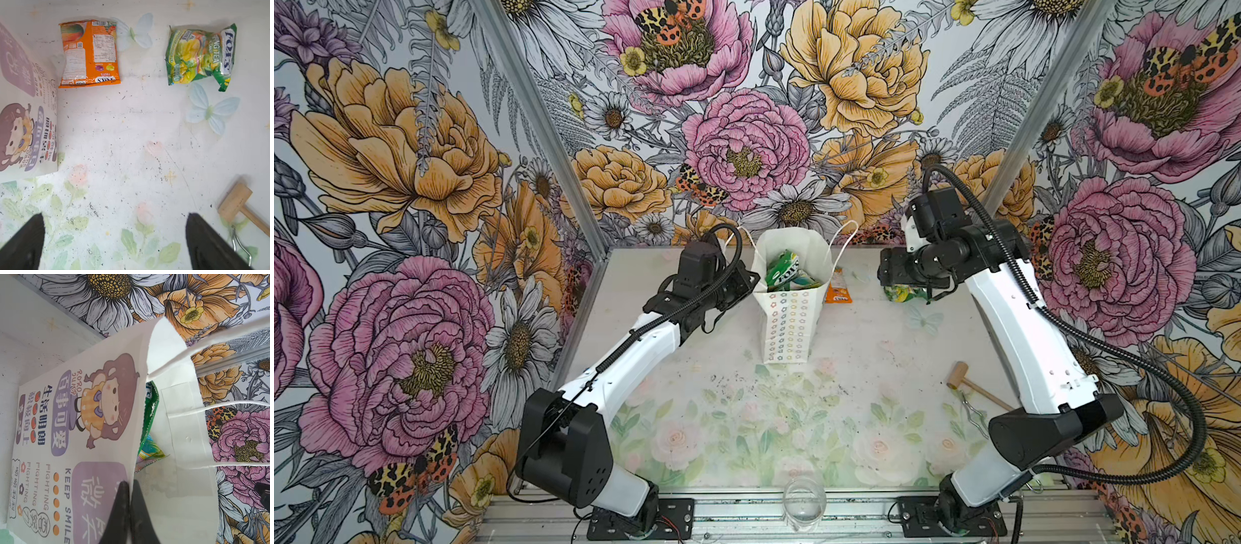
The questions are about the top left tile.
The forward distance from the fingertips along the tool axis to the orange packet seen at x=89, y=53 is 35.4 cm.
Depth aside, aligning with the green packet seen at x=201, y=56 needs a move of 16.9 cm right and 3.0 cm up.
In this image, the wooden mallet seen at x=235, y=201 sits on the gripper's right.
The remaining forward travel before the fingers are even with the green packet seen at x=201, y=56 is 29.8 cm.
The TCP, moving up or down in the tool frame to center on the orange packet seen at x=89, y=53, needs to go 2.7 cm up.
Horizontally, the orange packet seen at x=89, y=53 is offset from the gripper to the left.
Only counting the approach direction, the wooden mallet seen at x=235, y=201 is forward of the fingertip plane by 18.4 cm.
